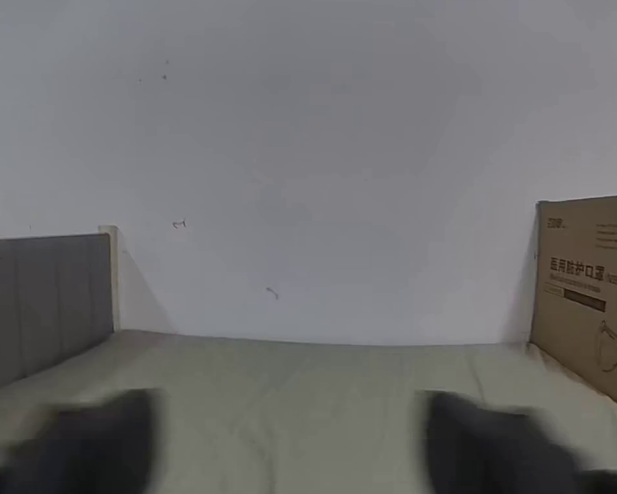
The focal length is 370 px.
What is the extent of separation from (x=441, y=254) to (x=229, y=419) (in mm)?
809

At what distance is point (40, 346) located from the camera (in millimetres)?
776

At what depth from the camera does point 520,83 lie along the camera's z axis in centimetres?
107.0

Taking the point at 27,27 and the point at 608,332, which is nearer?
the point at 608,332

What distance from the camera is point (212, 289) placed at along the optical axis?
1.21 m

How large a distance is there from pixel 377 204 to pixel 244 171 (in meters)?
0.44

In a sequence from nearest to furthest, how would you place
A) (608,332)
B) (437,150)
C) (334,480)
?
(334,480) < (608,332) < (437,150)

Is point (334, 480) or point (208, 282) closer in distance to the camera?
point (334, 480)

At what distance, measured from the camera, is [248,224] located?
3.868 feet

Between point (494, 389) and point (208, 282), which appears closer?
point (494, 389)

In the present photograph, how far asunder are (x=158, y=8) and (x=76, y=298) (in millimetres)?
1068

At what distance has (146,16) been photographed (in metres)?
1.12

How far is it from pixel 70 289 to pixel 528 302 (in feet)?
4.82

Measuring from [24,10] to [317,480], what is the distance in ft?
6.84

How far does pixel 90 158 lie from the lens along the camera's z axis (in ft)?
3.90

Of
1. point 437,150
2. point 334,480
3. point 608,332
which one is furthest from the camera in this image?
point 437,150

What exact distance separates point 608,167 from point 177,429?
62.57 inches

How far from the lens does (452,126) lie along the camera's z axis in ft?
3.63

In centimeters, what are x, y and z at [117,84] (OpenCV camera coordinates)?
(-69.8, -59.5, 115.6)

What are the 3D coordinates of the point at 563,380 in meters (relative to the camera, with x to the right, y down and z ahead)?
(0.748, 0.393, 0.881)

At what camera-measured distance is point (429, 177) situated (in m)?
1.13

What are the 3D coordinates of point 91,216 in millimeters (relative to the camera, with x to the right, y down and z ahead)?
(-798, -106, 1211)

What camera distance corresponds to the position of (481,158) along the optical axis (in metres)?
1.11
